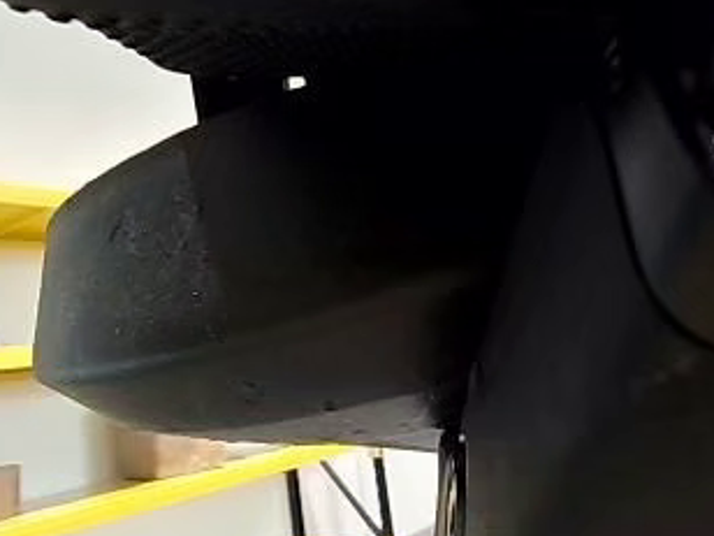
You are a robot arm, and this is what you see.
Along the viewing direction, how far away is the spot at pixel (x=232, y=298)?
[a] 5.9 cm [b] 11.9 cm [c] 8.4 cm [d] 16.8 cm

[b] 11.9 cm

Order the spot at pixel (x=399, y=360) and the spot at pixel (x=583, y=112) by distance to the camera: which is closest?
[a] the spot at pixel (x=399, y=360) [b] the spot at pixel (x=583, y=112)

[b] the spot at pixel (x=583, y=112)

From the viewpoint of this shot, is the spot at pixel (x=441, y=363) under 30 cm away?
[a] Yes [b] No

[a] Yes

